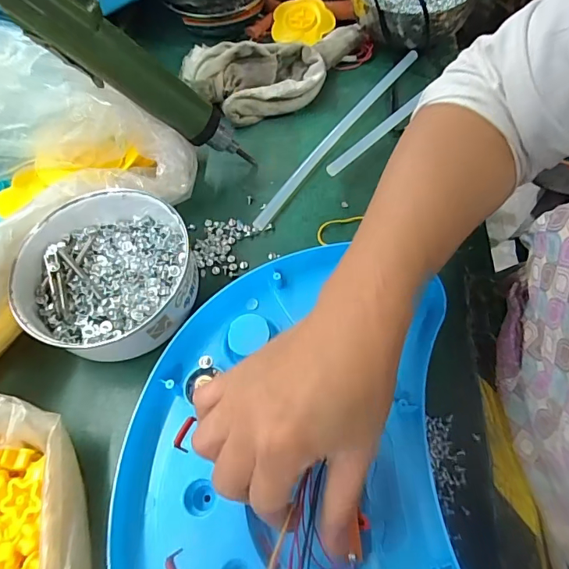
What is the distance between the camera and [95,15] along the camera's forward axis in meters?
0.314

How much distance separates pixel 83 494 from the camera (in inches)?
11.84

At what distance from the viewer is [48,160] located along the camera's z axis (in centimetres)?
40.5

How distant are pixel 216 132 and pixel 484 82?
23.7 centimetres

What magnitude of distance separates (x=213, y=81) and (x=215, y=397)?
359mm

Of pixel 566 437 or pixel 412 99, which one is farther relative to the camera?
pixel 412 99

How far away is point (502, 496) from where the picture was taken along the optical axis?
30.4cm

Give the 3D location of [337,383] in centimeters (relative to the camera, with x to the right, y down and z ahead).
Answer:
(2.6, 4.9, 21.8)

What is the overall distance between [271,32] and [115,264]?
354mm

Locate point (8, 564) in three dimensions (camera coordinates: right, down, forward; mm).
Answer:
(-163, 166, 268)

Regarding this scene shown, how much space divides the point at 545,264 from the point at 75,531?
13.01 inches

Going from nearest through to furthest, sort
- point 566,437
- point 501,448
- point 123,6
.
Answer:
point 566,437
point 501,448
point 123,6

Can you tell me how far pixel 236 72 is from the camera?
47.2 cm

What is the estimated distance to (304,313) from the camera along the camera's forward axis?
35.8cm

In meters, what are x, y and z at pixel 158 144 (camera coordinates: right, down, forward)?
(-0.113, -0.126, 0.391)

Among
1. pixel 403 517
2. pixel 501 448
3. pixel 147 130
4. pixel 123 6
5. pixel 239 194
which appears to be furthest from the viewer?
pixel 123 6

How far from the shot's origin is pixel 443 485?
0.306 meters

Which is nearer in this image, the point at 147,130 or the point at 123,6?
the point at 147,130

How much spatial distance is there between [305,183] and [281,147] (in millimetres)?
59

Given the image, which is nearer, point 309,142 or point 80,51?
point 80,51

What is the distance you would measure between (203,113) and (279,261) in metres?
0.161

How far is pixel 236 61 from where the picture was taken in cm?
47.9

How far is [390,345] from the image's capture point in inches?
8.91
